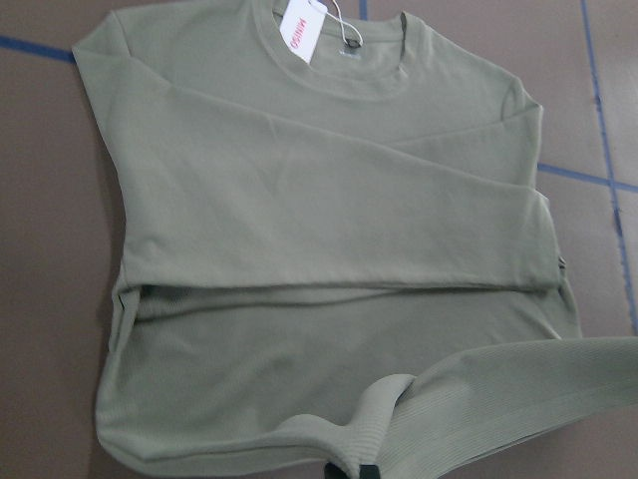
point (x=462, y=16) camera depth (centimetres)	60.1
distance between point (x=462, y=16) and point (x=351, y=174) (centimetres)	30.0
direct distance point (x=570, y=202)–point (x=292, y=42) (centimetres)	41.1
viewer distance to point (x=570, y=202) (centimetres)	61.0
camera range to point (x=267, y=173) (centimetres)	43.5
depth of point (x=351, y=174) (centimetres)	47.1
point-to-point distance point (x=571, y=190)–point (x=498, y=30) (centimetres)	23.6
